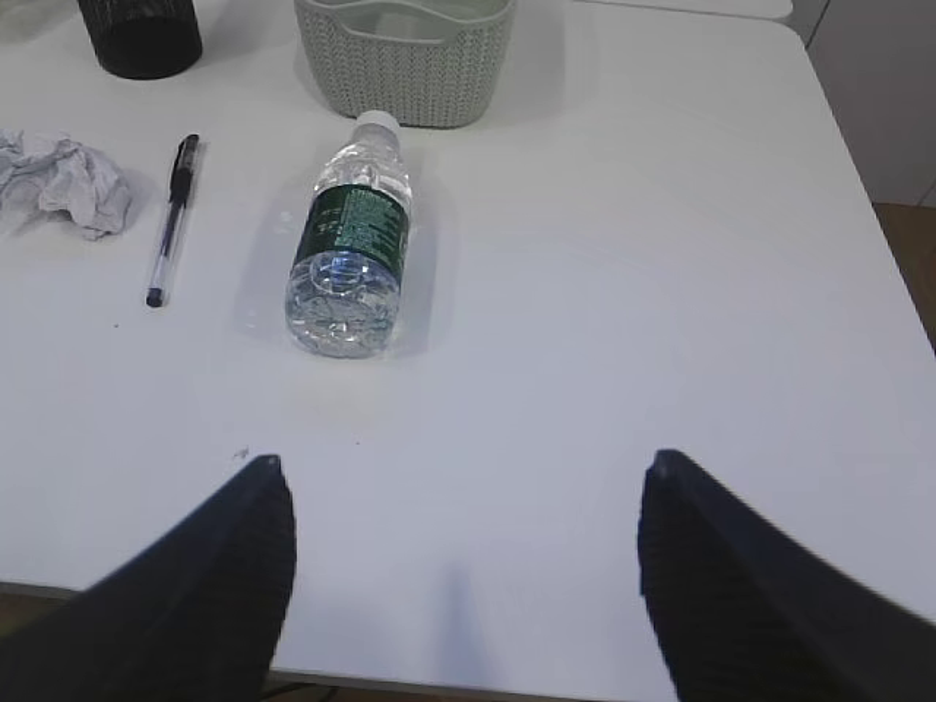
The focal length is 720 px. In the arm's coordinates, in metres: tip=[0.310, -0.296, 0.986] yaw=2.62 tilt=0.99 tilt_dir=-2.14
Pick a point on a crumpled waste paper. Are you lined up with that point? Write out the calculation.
Crumpled waste paper: at (62, 180)
Spot straight below the gripper: (419, 662)
Offset right in the image ≈ -0.215 m
Offset up in the image ≈ 0.263 m
Image right, in the arm's axes = (cos(yaw), sin(yaw)) = (cos(2.62), sin(2.62)) = (-0.867, 0.498)
Image up, in the arm's axes = (-sin(yaw), cos(yaw)) = (-0.498, -0.867)
Move = offset right · image right + offset up · image up = -0.215 · (-0.867, 0.498) + 0.263 · (-0.498, -0.867) = (0.055, -0.335) m
Goal = tip + move = (0.310, -0.296) + (0.055, -0.335) = (0.365, -0.631) m
Distance to move = √(0.055² + (-0.335)²) = 0.339 m
Lined up (within 0.02 m)? 0.339 ≥ 0.02, so no
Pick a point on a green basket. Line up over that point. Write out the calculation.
Green basket: at (404, 56)
Spot straight below the gripper: (419, 662)
Offset right in the image ≈ -0.016 m
Offset up in the image ≈ 0.363 m
Image right, in the arm's axes = (cos(yaw), sin(yaw)) = (cos(2.62), sin(2.62)) = (-0.867, 0.498)
Image up, in the arm's axes = (-sin(yaw), cos(yaw)) = (-0.498, -0.867)
Move = offset right · image right + offset up · image up = -0.016 · (-0.867, 0.498) + 0.363 · (-0.498, -0.867) = (-0.167, -0.323) m
Goal = tip + move = (0.310, -0.296) + (-0.167, -0.323) = (0.143, -0.619) m
Distance to move = √((-0.167)² + (-0.323)²) = 0.364 m
Lined up before moving (within 0.02 m)? 0.364 ≥ 0.02, so no
